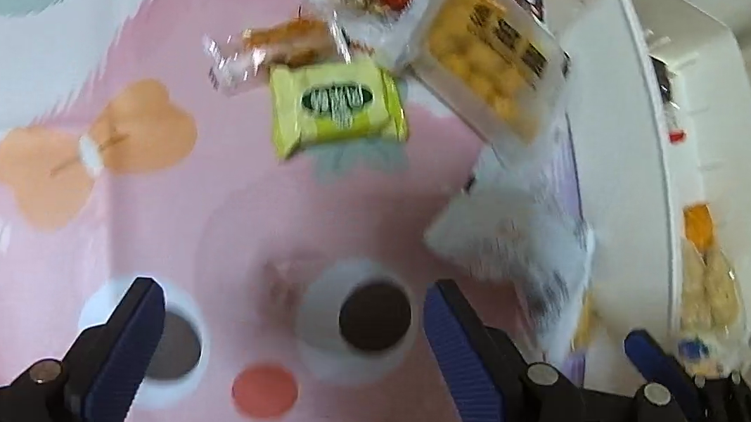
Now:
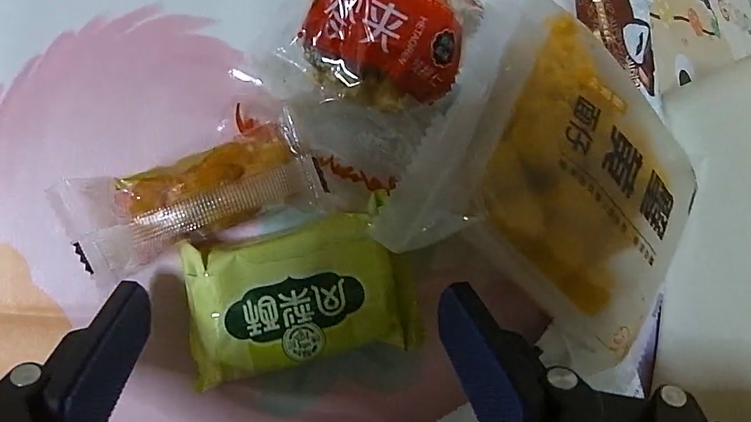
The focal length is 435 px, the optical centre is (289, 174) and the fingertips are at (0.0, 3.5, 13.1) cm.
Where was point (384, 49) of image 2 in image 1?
out of view
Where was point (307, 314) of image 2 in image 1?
[343, 104]
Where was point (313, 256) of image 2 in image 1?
[345, 73]
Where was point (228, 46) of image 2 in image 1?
out of view
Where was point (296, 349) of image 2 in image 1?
[338, 122]
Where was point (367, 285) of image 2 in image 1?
[374, 91]
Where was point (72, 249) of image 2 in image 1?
[206, 75]
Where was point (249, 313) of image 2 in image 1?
[313, 99]
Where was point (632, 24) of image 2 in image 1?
out of view
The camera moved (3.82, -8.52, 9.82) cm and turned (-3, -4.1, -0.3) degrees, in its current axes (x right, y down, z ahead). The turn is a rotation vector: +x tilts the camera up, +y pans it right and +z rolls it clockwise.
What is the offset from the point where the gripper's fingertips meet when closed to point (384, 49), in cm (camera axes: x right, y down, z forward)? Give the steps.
Match in image 1: out of view, so can't triangulate
Estimated depth ≈ 11.2 cm
Right of the camera ≈ 2.6 cm
Down from the camera ≈ -3.4 cm
Offset = (right, down, depth) − fingertips = (2.6, -3.4, 11.2) − (0.0, 3.5, 13.1) = (2.6, -6.9, -1.9) cm
Between the fingers? no
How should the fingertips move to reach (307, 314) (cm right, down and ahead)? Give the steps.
Match in image 1: (343, 104)
Lens distortion: small
Corrected for the turn = (343, 104) rotated by (3, 4.1, 0.3) degrees = (376, 80)
Disparity in y = 80 − 314 = -234 px
Pixels from centre = 80 − 174 = -94 px
Depth = (focal length × move down − pixels from centre × move ahead) ÷ disparity = (435 × (-8.52) − (-94) × 9.82) ÷ (-234) = (-3706.2 − (-923.08)) ÷ (-234) = -2783.12 ÷ (-234) = 11.9 cm
Right of the camera ≈ 0.5 cm
Down from the camera ≈ 4.0 cm
Offset = (right, down, depth) − fingertips = (0.5, 4.0, 11.9) − (0.0, 3.5, 13.1) = (0.5, 0.5, -1.2) cm
Between the fingers? yes
